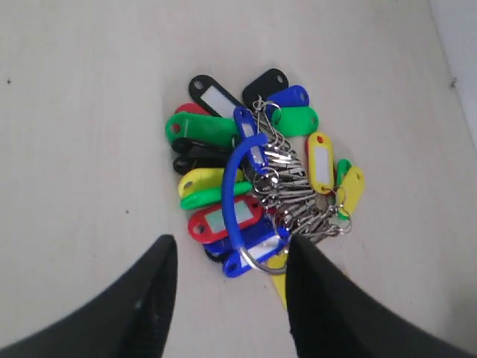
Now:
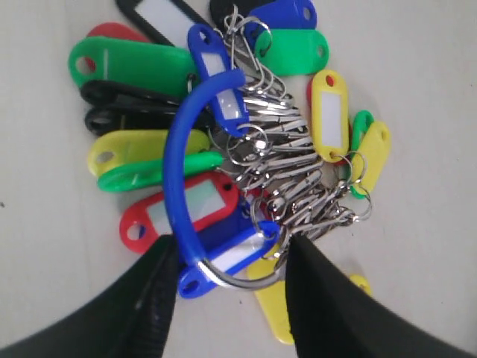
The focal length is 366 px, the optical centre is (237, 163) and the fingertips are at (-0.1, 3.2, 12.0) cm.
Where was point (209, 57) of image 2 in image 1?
[245, 126]
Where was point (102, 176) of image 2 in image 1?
[185, 197]
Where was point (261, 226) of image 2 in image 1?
[278, 231]
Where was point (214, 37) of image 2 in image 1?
[247, 114]
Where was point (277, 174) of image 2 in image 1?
[286, 200]
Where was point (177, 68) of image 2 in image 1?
[226, 131]
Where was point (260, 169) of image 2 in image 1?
[275, 196]
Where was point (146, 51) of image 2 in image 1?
[209, 121]
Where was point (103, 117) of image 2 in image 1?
[184, 161]
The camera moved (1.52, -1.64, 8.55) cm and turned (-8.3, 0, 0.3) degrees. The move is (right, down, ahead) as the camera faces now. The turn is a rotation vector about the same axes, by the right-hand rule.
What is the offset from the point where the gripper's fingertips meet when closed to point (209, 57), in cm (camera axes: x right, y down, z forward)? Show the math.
In image 1: (245, 126)
Lens distortion: small
Without the rotation = (245, 126) rotated by (8.3, 0, -0.3) degrees = (245, 71)
Parallax in x = 245 - 209 = 36 px
Pixels from centre = 245 - 237 = 8 px
Depth = (focal length * move right - pixels from centre * move ahead) / parallax = (366 * 1.52 - 8 * 8.55) / 36 = (556.32 - 68.4) / 36 = 487.92 / 36 = 13.6 cm
Right of the camera = (x - centre x) * depth / focal length = (209 - 237) * 13.6 / 366 = -1.0 cm
Down from the camera = (y - centre y) * depth / focal length = (57 - 163) * 13.6 / 366 = -3.9 cm
From the fingertips = (right, down, depth) - fingertips = (-1.0, -3.9, 13.6) - (-0.1, 3.2, 12.0) = (-0.9, -7.1, 1.6) cm
Between the fingers? no
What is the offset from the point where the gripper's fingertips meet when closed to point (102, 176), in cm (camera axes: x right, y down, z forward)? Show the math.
In image 1: (185, 197)
Lens distortion: small
Without the rotation = (185, 197) rotated by (8.3, 0, -0.3) degrees = (185, 144)
Parallax in x = 185 - 102 = 83 px
Pixels from centre = 185 - 237 = -52 px
Depth = (focal length * move right - pixels from centre * move ahead) / parallax = (366 * 1.52 - (-52) * 8.55) / 83 = (556.32 - (-444.6)) / 83 = 1000.92 / 83 = 12.1 cm
Right of the camera = (x - centre x) * depth / focal length = (102 - 237) * 12.1 / 366 = -4.5 cm
Down from the camera = (y - centre y) * depth / focal length = (176 - 163) * 12.1 / 366 = 0.4 cm
From the fingertips = (right, down, depth) - fingertips = (-4.5, 0.4, 12.1) - (-0.1, 3.2, 12.0) = (-4.4, -2.8, 0.1) cm
Between the fingers? no
